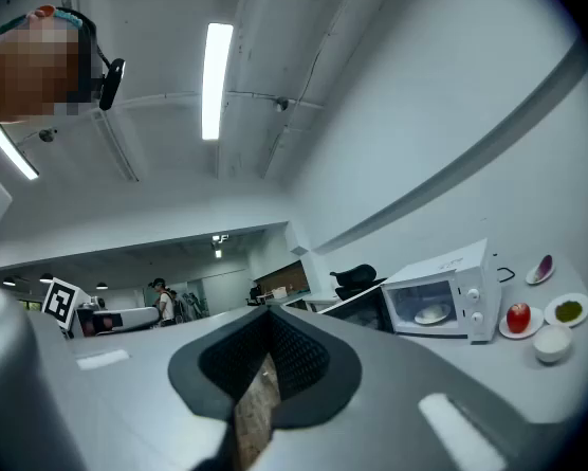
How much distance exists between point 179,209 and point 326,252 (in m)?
2.59

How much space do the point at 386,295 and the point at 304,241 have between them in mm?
2260

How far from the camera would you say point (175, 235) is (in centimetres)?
207.5

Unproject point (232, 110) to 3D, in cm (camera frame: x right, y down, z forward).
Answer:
(-75.9, -160.2, 161.9)

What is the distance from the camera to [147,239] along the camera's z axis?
184.4 cm

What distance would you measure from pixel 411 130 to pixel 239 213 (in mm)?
2595

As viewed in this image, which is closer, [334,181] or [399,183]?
[399,183]

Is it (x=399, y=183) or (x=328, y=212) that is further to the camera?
(x=328, y=212)

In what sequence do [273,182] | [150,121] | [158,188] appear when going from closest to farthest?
[150,121]
[158,188]
[273,182]

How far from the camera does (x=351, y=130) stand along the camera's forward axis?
5.268 feet

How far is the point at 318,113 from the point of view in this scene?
194.4 centimetres

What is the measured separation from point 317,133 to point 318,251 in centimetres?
191.7

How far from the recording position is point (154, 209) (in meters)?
2.00

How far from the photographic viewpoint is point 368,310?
63.5 cm

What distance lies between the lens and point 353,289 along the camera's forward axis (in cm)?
115.4

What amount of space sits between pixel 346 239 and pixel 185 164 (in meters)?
2.97

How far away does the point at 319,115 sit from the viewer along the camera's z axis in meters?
1.94

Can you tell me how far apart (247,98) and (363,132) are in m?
1.48

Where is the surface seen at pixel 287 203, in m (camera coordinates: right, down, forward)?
(-0.133, -0.634, 3.148)

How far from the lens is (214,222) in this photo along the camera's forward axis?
2.42m

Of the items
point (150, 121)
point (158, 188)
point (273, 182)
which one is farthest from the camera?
point (273, 182)

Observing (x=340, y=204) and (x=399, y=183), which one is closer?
(x=399, y=183)

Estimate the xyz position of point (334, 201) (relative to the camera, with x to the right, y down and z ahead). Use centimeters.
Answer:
(56.0, -45.8, 214.1)
